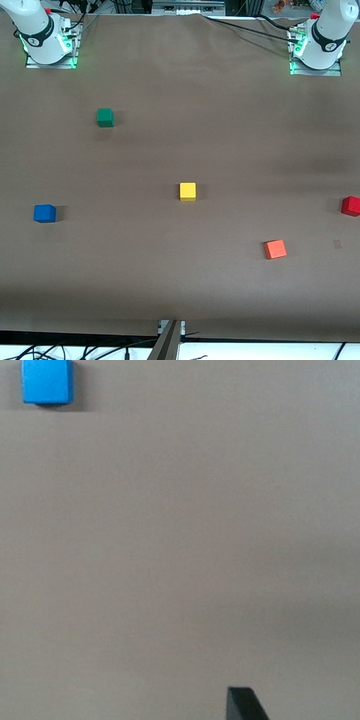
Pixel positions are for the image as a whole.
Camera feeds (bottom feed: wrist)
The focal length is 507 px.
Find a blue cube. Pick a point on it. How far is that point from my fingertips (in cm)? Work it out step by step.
Where the fingertips would meet: at (83, 699), depth ≈ 16.4 cm
Blue cube: at (46, 380), depth ≈ 53.4 cm
Ahead = object depth - fingertip depth = 53.4 - 16.4 = 37.0 cm
Right of the fingertips ≈ -6.4 cm
Down from the fingertips ≈ -20.3 cm
Straight-line distance = √(ahead² + right² + down²) = √(37.0² + (-6.4)² + (-20.3)²) = 42.7 cm
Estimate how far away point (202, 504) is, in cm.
60.8
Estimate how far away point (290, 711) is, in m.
0.659
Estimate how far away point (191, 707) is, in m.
0.665
